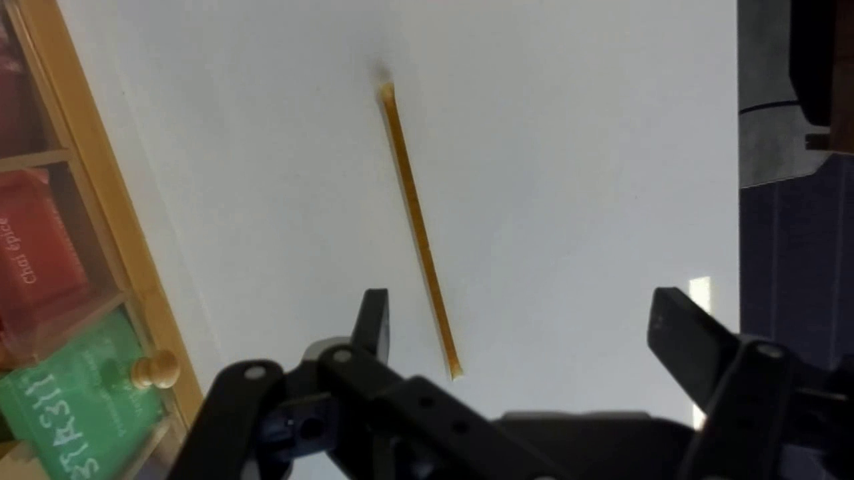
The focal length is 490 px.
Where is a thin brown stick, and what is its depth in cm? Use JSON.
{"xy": [387, 91], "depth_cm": 23.7}
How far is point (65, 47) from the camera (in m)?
0.221
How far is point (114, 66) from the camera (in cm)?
23.1
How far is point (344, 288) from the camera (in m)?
0.266
